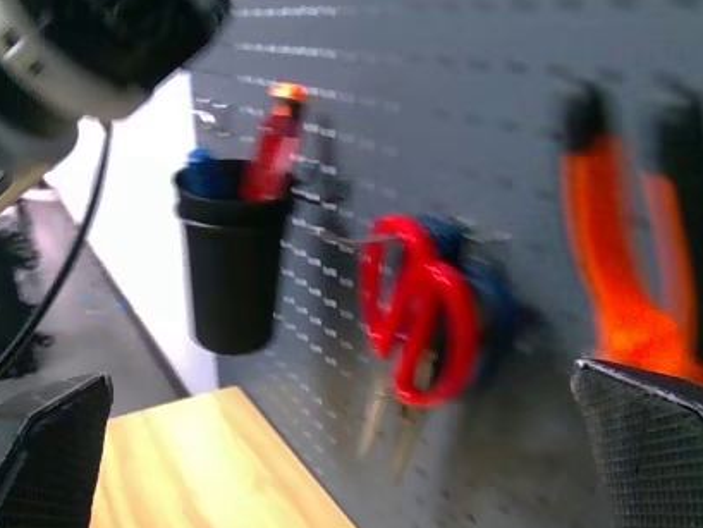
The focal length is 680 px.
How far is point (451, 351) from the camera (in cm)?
29.8
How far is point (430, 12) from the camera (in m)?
0.321
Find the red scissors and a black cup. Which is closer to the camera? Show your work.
Red scissors: pixel (432, 313), depth ≈ 29.7 cm
Black cup: pixel (232, 236), depth ≈ 41.8 cm
Depths: 29.7 < 41.8
Closer: red scissors
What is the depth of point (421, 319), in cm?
30.0
